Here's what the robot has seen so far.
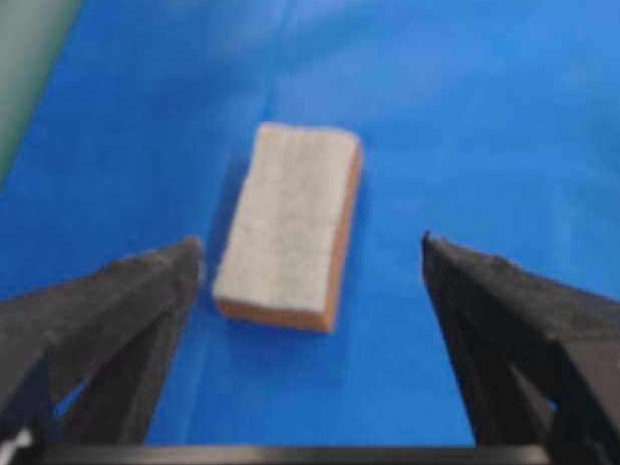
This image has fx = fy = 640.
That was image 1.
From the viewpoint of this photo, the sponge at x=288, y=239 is 311 millimeters away.
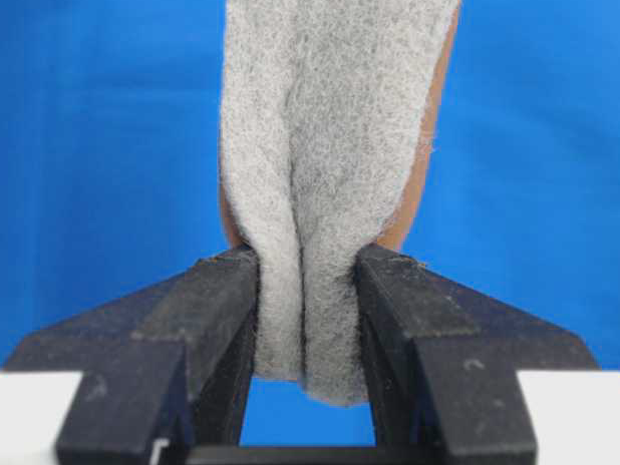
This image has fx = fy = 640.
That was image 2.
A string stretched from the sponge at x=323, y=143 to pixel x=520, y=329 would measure 64 millimeters.
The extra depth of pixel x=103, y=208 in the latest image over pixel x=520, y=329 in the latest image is 193 millimeters.
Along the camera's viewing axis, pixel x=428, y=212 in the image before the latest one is 339 millimeters out.
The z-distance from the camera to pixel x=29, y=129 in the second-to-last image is 418 millimeters.
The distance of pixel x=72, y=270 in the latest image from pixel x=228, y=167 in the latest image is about 174 millimeters.
